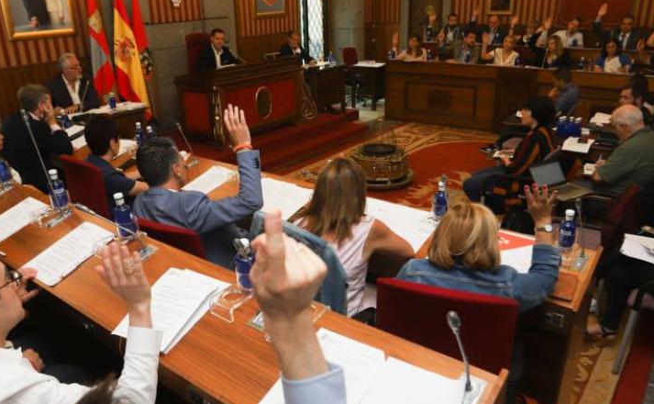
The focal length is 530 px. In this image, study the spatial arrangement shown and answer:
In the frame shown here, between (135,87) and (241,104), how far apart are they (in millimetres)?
1401

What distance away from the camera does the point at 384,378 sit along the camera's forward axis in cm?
143

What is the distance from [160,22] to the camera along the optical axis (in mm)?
7430

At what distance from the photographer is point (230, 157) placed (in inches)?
248

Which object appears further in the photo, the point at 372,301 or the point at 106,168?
the point at 106,168

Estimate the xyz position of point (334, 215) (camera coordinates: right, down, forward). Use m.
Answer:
(0.03, 0.06, 2.38)

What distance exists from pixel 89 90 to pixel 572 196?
16.9ft

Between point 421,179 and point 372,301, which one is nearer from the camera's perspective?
point 372,301

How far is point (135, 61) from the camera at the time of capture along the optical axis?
6669 millimetres

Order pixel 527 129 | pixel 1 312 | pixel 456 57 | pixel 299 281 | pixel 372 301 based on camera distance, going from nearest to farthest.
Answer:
pixel 299 281
pixel 1 312
pixel 372 301
pixel 527 129
pixel 456 57

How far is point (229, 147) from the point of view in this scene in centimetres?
639

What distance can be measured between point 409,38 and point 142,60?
6.23m

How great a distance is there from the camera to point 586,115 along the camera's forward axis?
24.1 feet

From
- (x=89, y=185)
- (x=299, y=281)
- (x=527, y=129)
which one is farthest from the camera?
(x=527, y=129)

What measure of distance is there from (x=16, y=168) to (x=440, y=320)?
346 cm

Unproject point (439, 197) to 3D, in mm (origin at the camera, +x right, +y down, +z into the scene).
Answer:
(605, -16, 2934)

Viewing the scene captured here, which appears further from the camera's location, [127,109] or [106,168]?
[127,109]

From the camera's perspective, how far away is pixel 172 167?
9.55 ft

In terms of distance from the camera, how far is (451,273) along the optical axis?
204 centimetres

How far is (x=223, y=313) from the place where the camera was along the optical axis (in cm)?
179

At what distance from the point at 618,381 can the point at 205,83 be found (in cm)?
509

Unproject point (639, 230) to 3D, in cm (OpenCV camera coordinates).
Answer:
(205, 20, 362)

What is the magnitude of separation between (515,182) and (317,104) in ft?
14.8
